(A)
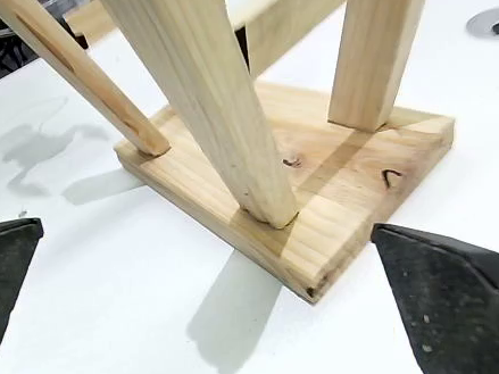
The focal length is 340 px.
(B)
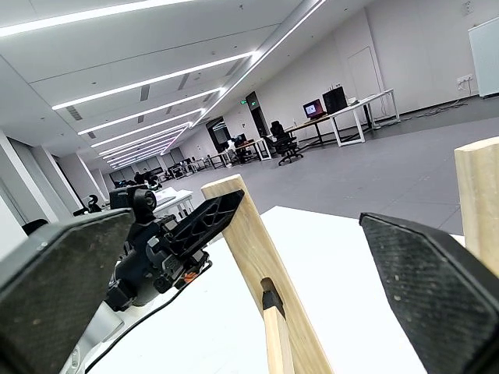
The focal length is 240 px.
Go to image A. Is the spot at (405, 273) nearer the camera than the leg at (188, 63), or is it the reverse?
The nearer one is the spot at (405, 273).
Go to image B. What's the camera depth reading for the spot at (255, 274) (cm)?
I'd say 20.6 cm.
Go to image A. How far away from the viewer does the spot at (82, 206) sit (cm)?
About 30.7 cm.
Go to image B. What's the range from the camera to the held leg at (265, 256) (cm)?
It's about 20.4 cm away.
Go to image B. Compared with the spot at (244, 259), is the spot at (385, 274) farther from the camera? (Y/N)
N
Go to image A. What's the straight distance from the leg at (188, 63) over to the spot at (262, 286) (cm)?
About 13.6 cm apart.
